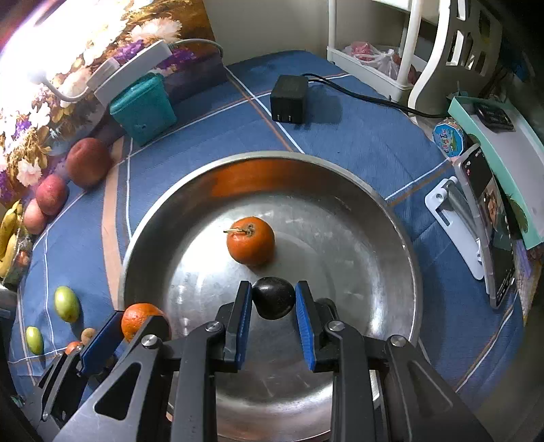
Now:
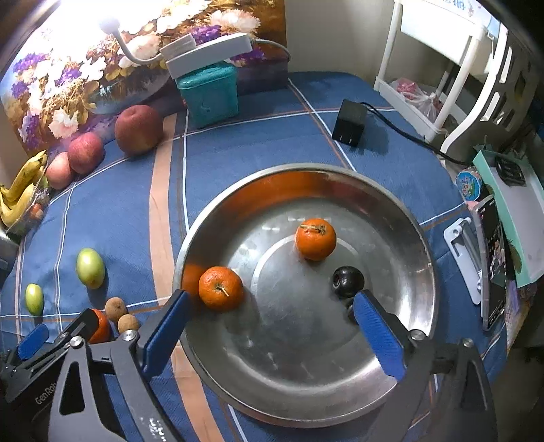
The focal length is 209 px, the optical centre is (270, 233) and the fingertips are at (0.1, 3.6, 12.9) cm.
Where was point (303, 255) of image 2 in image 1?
[238, 261]
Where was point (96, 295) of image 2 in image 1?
[76, 328]
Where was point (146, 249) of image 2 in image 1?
[104, 280]
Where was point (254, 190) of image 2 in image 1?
[182, 200]
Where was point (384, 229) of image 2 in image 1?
[341, 211]
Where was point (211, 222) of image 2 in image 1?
[144, 243]
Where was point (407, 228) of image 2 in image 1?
[367, 205]
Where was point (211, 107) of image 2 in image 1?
[146, 123]
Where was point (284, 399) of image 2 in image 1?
[243, 420]
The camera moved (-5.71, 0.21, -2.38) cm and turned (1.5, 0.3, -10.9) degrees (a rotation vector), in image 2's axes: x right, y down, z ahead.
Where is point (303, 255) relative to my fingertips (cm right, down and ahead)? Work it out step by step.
In image 1: (238, 261)
Lens distortion: small
Without the rotation = (238, 261) rotated by (-1.5, -0.3, 10.9) degrees = (232, 260)
Parallax in x = 232 - 303 = -71 px
Pixels from centre = 232 - 270 = -38 px
Depth = (focal length * move right - pixels from centre * move ahead) / parallax = (209 * (-5.71) - (-38) * (-2.38)) / (-71) = (-1193.39 - 90.44) / (-71) = -1283.83 / (-71) = 18.1 cm
Right of the camera = (x - centre x) * depth / focal length = (303 - 270) * 18.1 / 209 = 2.9 cm
Down from the camera = (y - centre y) * depth / focal length = (255 - 233) * 18.1 / 209 = 1.9 cm
From the fingertips = (right, down, depth) - fingertips = (2.9, 1.9, 18.1) - (0.1, 3.6, 12.9) = (2.8, -1.7, 5.2) cm
Would closing now pinch that exact spot? no
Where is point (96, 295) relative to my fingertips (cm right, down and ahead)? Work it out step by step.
In image 1: (76, 328)
Lens distortion: too large to triangulate
Depth ~ 17.3 cm
Right of the camera ~ -20.4 cm
Down from the camera ~ 7.2 cm
From the fingertips = (right, down, depth) - fingertips = (-20.4, 7.2, 17.3) - (0.1, 3.6, 12.9) = (-20.5, 3.6, 4.4) cm
Would closing now pinch that exact spot? no
